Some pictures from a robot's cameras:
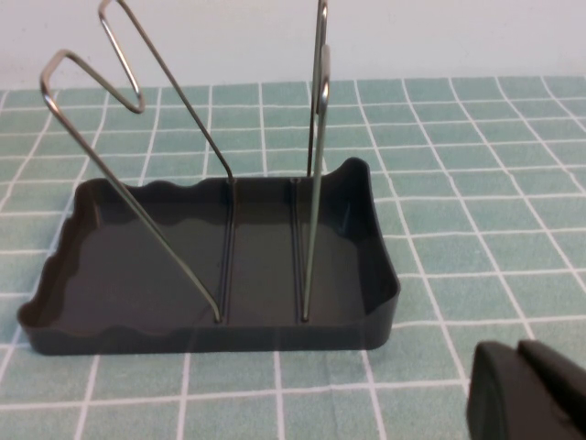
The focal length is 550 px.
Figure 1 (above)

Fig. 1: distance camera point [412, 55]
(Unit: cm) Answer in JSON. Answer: {"estimate_cm": 62.1}
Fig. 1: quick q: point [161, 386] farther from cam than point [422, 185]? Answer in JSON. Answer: {"estimate": false}
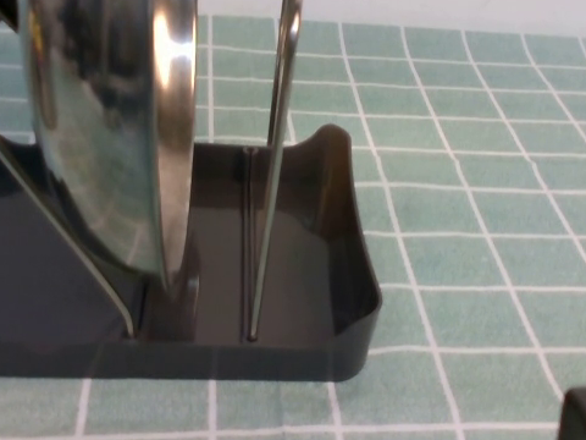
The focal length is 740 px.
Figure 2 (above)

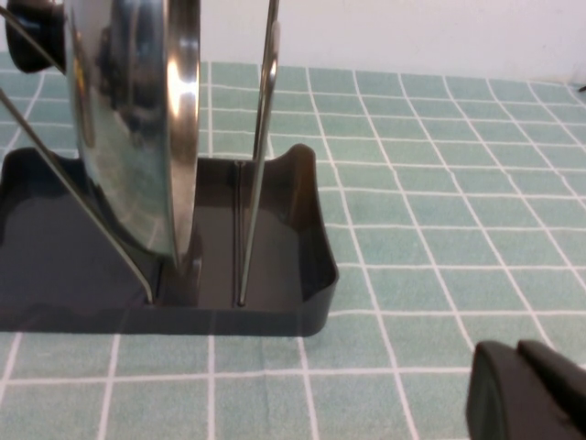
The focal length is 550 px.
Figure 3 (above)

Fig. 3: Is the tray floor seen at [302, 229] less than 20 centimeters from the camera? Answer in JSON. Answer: {"estimate": false}
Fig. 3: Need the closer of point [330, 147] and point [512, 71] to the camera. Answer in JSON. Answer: {"estimate": "point [330, 147]"}
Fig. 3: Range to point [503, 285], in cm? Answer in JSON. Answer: {"estimate_cm": 39.2}
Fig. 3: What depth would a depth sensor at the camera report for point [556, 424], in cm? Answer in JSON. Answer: {"estimate_cm": 8.4}
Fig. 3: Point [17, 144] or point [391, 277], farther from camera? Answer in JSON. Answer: {"estimate": "point [17, 144]"}
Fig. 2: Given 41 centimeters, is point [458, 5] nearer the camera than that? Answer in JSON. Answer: {"estimate": false}
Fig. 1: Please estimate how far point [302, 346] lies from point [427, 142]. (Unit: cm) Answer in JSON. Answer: {"estimate_cm": 28.3}
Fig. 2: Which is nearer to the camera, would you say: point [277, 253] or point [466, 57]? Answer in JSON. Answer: {"estimate": "point [277, 253]"}
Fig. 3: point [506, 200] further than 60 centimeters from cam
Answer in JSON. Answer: {"estimate": false}
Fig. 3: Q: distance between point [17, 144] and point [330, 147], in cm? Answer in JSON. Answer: {"estimate_cm": 26.1}
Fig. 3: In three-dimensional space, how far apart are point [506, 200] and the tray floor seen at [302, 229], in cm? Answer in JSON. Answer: {"estimate_cm": 19.4}
